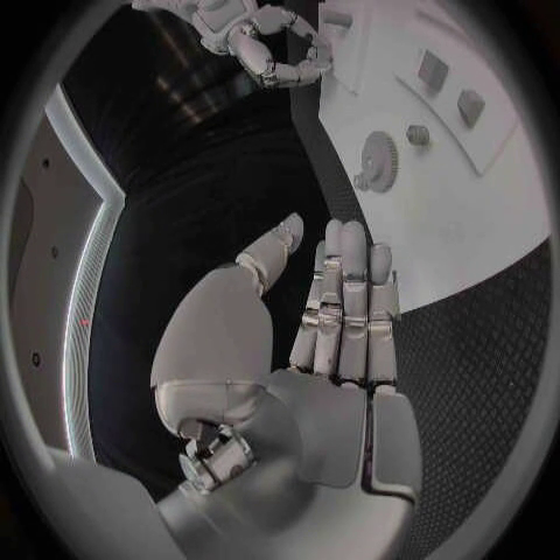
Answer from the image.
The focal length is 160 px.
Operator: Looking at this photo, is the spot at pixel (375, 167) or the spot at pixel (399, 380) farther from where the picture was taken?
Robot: the spot at pixel (399, 380)
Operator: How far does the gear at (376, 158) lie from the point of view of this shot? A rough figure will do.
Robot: approximately 6 inches
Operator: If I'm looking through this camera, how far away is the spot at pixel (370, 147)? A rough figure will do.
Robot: approximately 6 inches
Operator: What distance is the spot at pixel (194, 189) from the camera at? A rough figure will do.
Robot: approximately 44 inches
